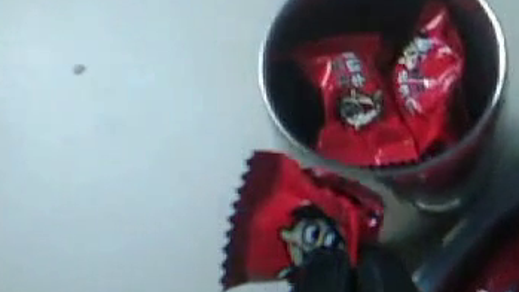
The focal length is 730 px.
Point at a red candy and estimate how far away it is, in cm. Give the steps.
Position in the image: (427, 72)
Edges: (393, 78), (460, 78)
Size in the image = 460 - 393 = 67 px
True size: about 2.0 cm
Distance from the camera = focal length * true size / size in the image = 730 * 2.0 / 67 = 21.8 cm
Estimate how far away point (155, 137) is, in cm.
27.6
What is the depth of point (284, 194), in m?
0.140
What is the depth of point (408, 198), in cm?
20.8
